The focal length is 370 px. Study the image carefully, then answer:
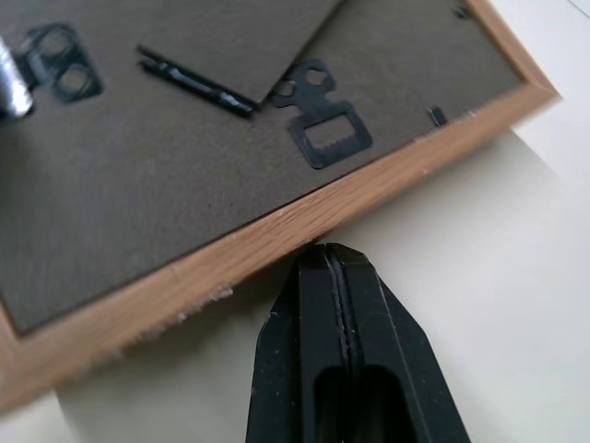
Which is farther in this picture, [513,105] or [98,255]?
[513,105]

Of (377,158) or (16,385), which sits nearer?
(16,385)

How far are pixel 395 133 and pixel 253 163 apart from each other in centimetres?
4.4

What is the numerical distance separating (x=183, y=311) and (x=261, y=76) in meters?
0.061

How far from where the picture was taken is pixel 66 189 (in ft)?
0.246

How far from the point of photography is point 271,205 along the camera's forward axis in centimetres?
8.4

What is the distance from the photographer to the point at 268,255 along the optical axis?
0.262 ft

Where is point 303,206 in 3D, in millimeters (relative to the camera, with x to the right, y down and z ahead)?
(3, -4, 86)

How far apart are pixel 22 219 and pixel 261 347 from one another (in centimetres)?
5.4

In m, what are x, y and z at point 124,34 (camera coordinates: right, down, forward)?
(-0.042, -0.047, 0.091)

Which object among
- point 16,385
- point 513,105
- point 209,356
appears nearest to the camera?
point 16,385

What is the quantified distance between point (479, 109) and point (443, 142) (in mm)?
23

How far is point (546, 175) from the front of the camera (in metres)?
0.142

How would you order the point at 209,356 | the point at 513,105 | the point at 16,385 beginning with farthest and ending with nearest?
the point at 513,105
the point at 209,356
the point at 16,385

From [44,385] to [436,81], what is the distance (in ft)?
0.421

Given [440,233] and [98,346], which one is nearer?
[98,346]

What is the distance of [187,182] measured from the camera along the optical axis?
0.081 metres

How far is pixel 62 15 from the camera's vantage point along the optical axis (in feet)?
0.285

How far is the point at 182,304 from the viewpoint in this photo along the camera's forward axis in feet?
0.234

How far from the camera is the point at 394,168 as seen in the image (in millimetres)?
99

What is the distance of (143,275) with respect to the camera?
71 mm

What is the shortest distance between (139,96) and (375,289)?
70 mm

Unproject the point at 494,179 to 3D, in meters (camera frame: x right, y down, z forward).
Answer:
(0.078, -0.016, 0.137)
